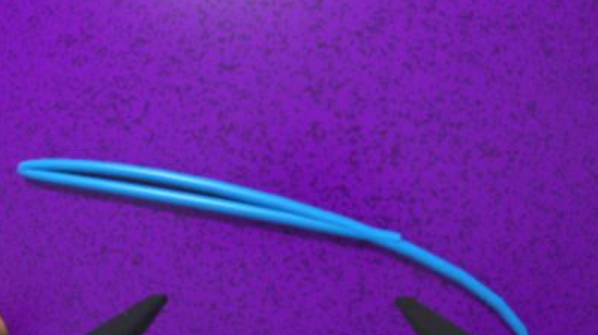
Question: Give the depth of the point at 553,263 relative to the camera. Use a full sentence.
Answer: From the lens, the point at 553,263 is about 0.155 m away.

Question: The point at 486,237 — depth? Use a full sentence.
Answer: The distance from the camera to the point at 486,237 is 0.156 m.

Question: Hey, is the hand aimed at the point at 486,237 to within about 0.047 m? (yes/no)
Answer: no

